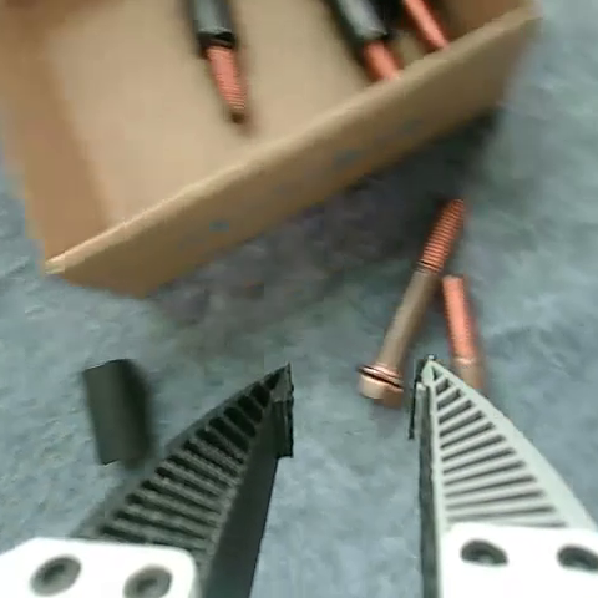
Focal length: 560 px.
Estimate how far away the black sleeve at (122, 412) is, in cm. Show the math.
Physical size ~ 2.1 cm
Endpoints: (90, 419), (150, 408)
Size in pixels = sqrt((150 - 90)**2 + (419 - 408)**2) = 61 px
Depth = focal length * physical size / size in pixels = 560 * 2.1 / 61 = 19.3 cm
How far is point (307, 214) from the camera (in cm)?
20.6
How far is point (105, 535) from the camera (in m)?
0.082
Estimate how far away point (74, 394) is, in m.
0.213
